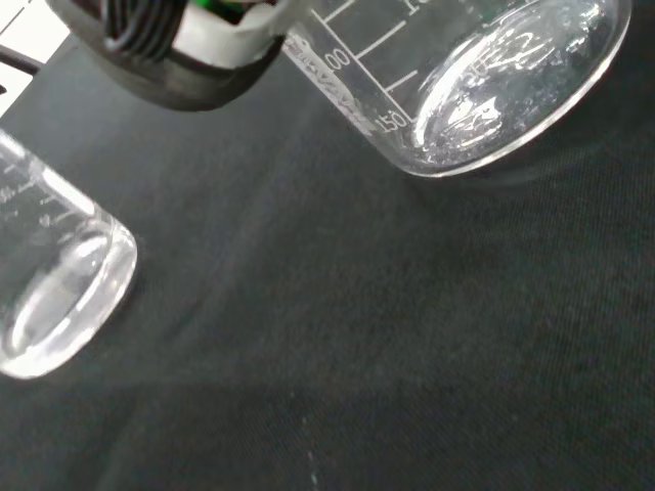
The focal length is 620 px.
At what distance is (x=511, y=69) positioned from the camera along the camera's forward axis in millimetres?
146

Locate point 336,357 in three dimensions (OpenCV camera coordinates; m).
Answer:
(0.001, 0.024, 0.134)

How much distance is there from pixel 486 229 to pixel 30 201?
14.6cm

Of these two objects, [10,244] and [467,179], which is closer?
[467,179]

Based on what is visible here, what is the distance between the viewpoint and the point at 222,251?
7.51 inches

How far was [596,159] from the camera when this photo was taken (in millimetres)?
127

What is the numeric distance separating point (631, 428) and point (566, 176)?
0.056 meters

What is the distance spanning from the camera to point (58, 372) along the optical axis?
0.201 metres

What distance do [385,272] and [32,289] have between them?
12.6 cm

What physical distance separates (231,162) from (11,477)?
0.121 metres

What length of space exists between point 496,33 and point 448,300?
66mm

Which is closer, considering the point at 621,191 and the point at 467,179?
the point at 621,191

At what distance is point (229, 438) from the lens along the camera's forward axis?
0.137 meters

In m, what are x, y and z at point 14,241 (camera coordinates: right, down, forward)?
(-0.100, -0.001, 0.199)

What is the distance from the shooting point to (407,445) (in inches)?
4.36

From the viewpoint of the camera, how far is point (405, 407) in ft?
0.380

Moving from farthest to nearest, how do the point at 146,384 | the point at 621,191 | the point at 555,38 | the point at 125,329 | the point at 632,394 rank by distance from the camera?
the point at 125,329, the point at 146,384, the point at 555,38, the point at 621,191, the point at 632,394

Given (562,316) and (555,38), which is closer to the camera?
(562,316)

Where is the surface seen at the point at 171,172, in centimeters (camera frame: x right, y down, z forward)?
(-6.4, -3.0, 25.3)

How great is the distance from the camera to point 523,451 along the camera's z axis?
98 mm

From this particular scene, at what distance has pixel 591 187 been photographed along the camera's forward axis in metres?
0.123

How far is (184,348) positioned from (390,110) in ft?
0.272

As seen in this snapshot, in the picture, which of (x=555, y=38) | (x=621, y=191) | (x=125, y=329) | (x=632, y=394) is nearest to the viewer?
(x=632, y=394)
